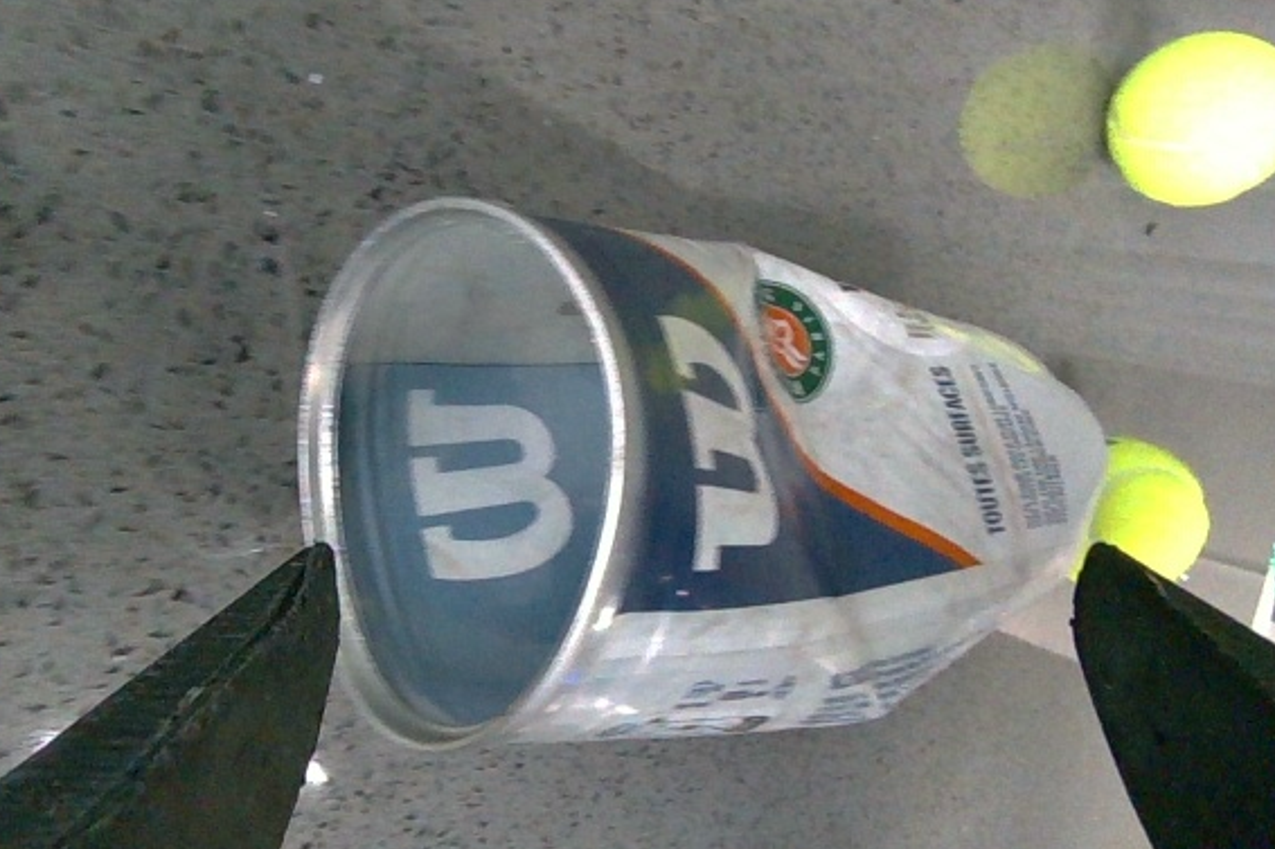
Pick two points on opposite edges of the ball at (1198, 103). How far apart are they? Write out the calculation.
Physical span ≈ 6.6 cm
Edges: (1169, 44), (1243, 191)
Span in the image = √((1243 − 1169)² + (191 − 44)²) = 165 px
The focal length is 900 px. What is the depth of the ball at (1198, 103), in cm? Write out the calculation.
Distance = focal length × physical span ÷ span in the image = 900 × 6.6 ÷ 165 = 36.0 cm
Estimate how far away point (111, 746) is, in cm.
6.8
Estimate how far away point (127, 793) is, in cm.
6.4
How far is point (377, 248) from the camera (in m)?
0.14
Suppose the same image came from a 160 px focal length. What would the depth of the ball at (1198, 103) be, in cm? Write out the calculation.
Distance = focal length × physical span ÷ span in the image = 160 × 6.6 ÷ 165 = 6.4 cm
